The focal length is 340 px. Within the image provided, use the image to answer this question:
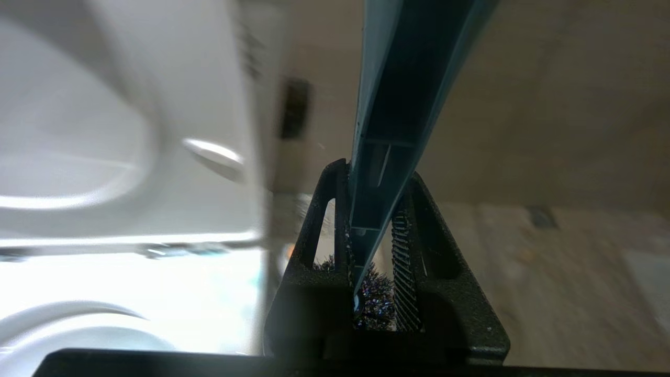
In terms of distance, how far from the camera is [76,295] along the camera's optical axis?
38.8 centimetres

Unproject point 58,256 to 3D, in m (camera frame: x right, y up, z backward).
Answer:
(-0.330, -0.077, -0.397)

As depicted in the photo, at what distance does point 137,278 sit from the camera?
0.408 meters

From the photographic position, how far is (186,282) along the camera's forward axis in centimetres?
42.0

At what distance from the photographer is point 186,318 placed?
39.9 cm

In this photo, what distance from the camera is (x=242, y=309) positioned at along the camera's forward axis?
1.389 ft

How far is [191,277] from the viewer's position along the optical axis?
42.4cm

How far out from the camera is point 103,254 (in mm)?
413

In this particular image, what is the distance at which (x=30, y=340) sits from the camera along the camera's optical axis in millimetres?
370

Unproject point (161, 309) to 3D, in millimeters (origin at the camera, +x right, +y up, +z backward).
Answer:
(-208, -140, -399)

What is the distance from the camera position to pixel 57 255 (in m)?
0.397
